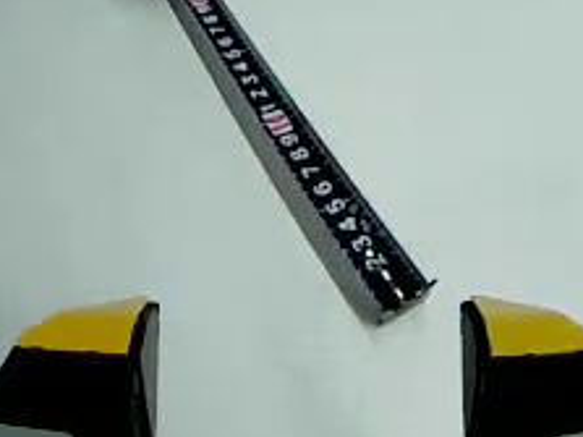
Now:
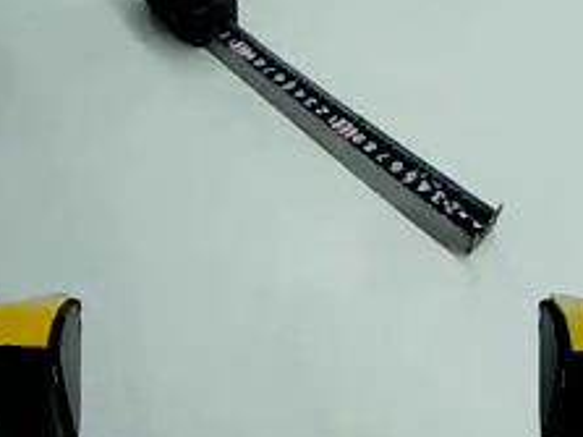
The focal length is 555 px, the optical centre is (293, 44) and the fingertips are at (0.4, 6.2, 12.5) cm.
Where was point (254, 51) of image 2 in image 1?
[210, 3]
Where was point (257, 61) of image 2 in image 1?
[208, 17]
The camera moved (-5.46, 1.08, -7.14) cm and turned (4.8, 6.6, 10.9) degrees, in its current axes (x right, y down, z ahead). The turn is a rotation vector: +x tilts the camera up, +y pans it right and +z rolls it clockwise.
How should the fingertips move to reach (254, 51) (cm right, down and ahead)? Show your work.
In image 1: (210, 3)
Lens distortion: small
Without the rotation = (210, 3) rotated by (-4.8, -6.6, -10.9) degrees = (142, 72)
Disparity in x = 142 - 254 = -112 px
Pixels from centre = 142 - 293 = -151 px
Depth = (focal length × move right - pixels from centre × move ahead) / disparity = (555 × (-5.46) - (-151) × (-7.14)) / (-112) = (-3030.3 - 1078.14) / (-112) = -4108.44 / (-112) = 36.7 cm
Right of the camera = (x - centre x) × depth / focal length = (254 - 293) × 36.7 / 555 = -2.6 cm
Down from the camera = (y - centre y) × depth / focal length = (51 - 44) × 36.7 / 555 = 0.5 cm
From the fingertips = (right, down, depth) - fingertips = (-2.6, 0.5, 36.7) - (0.4, 6.2, 12.5) = (-3.0, -5.7, 24.2) cm
Between the fingers? no
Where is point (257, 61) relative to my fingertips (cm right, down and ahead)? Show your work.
In image 1: (208, 17)
Lens distortion: small
Without the rotation = (208, 17) rotated by (-4.8, -6.6, -10.9) degrees = (142, 86)
Disparity in x = 142 - 257 = -115 px
Pixels from centre = 142 - 293 = -151 px
Depth = (focal length × move right - pixels from centre × move ahead) / disparity = (555 × (-5.46) - (-151) × (-7.14)) / (-115) = (-3030.3 - 1078.14) / (-115) = -4108.44 / (-115) = 35.7 cm
Right of the camera = (x - centre x) × depth / focal length = (257 - 293) × 35.7 / 555 = -2.3 cm
Down from the camera = (y - centre y) × depth / focal length = (61 - 44) × 35.7 / 555 = 1.1 cm
From the fingertips = (right, down, depth) - fingertips = (-2.3, 1.1, 35.7) - (0.4, 6.2, 12.5) = (-2.7, -5.1, 23.2) cm
Between the fingers? no
